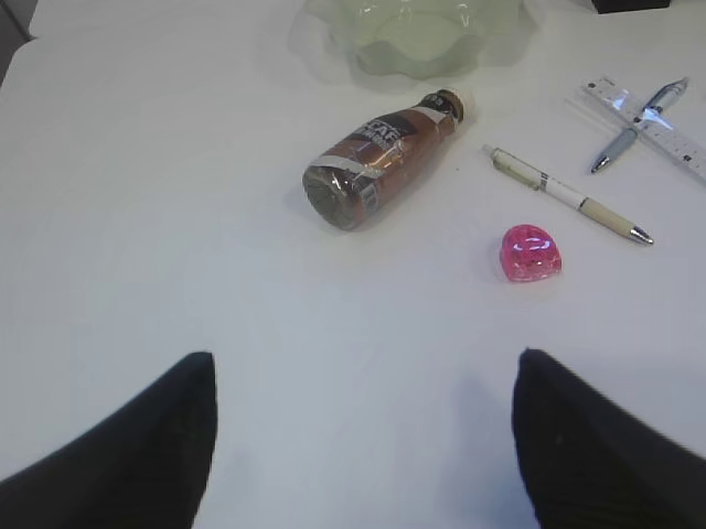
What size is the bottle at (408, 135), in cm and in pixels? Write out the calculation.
Actual size ≈ 15.7 cm
Edges: (315, 209), (460, 96)
Size in the image = √((460 - 315)² + (209 - 96)²) = 184 px
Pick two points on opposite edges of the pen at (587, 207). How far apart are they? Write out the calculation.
Actual size ≈ 14.8 cm
Edges: (484, 151), (652, 243)
Size in the image = √((652 - 484)² + (243 - 151)²) = 192 px
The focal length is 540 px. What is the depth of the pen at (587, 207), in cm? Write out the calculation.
Depth = focal length × actual size / size in the image = 540 × 14.8 / 192 = 41.6 cm
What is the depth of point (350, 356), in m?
0.366
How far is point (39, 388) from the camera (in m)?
0.375
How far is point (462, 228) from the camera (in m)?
0.420
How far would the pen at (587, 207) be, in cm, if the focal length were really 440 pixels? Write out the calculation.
Depth = focal length × actual size / size in the image = 440 × 14.8 / 192 = 33.9 cm
